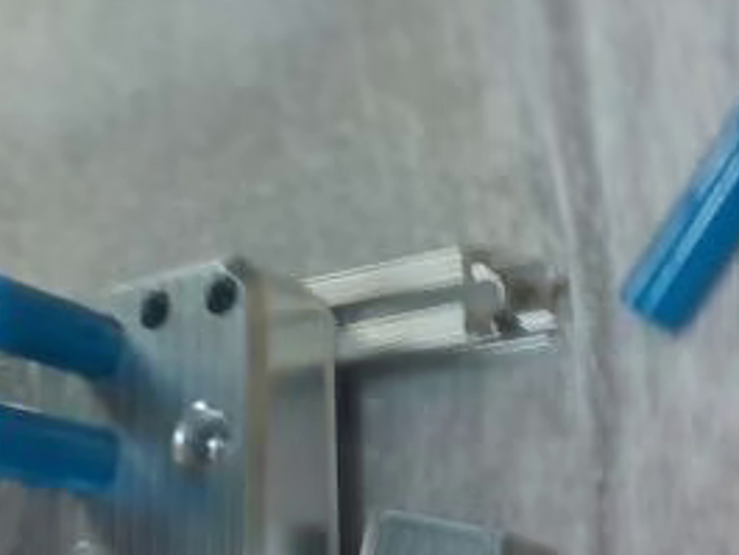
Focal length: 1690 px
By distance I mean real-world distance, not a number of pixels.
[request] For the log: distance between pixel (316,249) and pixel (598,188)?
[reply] Roughly 9.1 cm.
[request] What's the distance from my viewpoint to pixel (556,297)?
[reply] Roughly 44.3 cm.
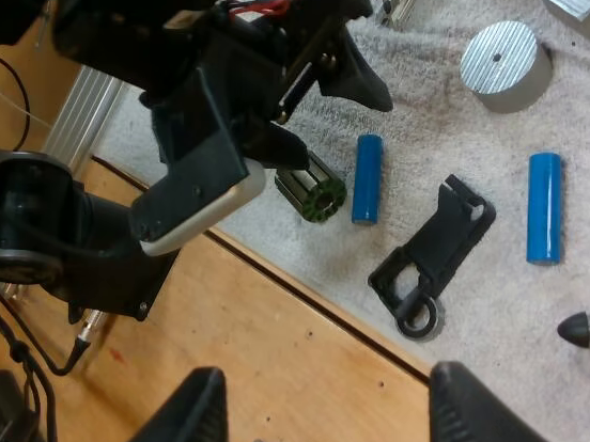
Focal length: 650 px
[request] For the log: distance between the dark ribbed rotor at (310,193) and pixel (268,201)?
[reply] Roughly 7.8 cm.
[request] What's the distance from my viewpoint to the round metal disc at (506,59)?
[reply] Roughly 40.5 cm.
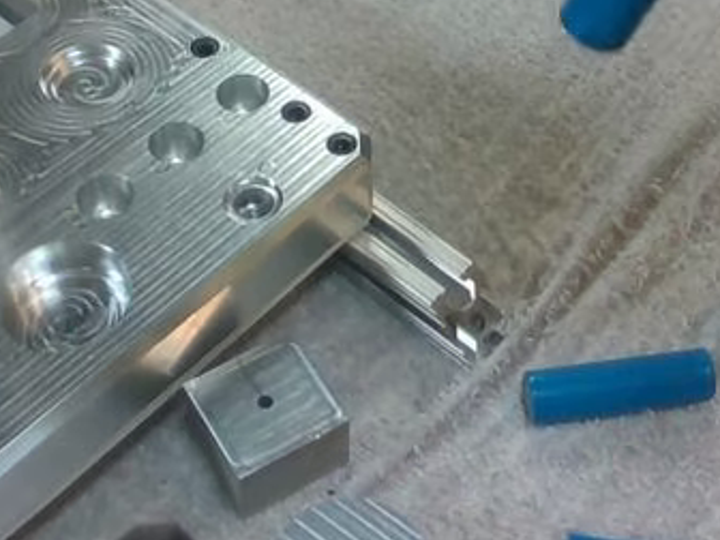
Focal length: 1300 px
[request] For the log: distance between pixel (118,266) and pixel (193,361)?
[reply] Roughly 3.9 cm.
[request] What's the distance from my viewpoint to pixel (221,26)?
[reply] Roughly 56.0 cm.
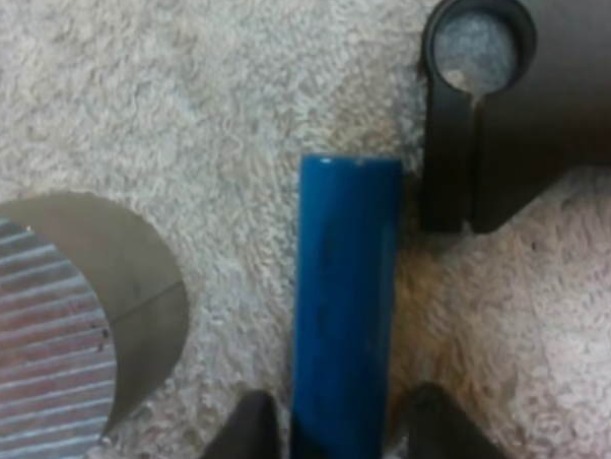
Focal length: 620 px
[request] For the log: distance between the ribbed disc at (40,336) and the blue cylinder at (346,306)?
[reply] Roughly 5.1 cm.
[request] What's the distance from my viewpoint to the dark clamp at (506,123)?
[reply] Roughly 10.0 cm.
